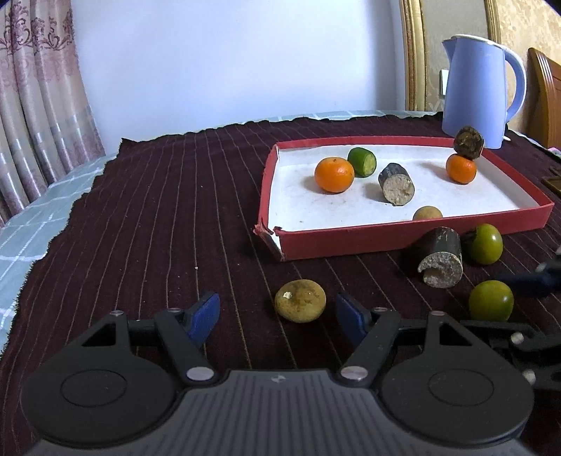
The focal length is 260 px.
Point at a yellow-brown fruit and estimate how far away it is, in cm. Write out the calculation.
Pixel: (299, 301)
Edges: (274, 301), (326, 301)
Apparent span = 326 - 274 = 52 px
True span ≈ 3.1 cm
Distance = focal length · true span / apparent span = 260 · 3.1 / 52 = 15.5 cm
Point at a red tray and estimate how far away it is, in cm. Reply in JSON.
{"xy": [385, 235], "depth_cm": 17.9}
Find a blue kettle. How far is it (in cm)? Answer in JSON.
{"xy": [480, 91], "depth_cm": 33.1}
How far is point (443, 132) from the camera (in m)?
0.446
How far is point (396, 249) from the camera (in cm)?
19.0
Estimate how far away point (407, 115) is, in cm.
57.3
